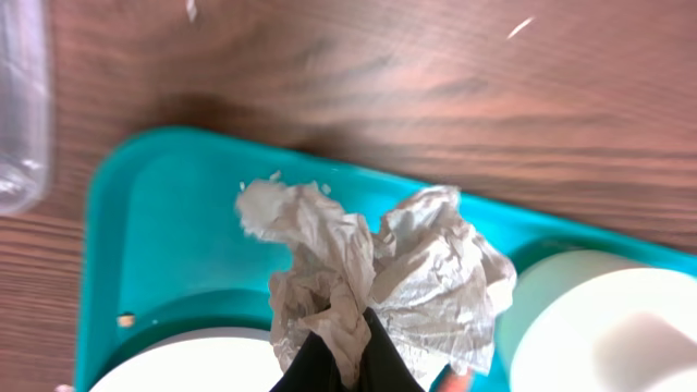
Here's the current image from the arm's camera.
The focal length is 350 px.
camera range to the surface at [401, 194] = 0.196 meters
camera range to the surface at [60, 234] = 0.192 meters
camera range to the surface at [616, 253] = 0.220 meters
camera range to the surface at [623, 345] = 0.172 meters
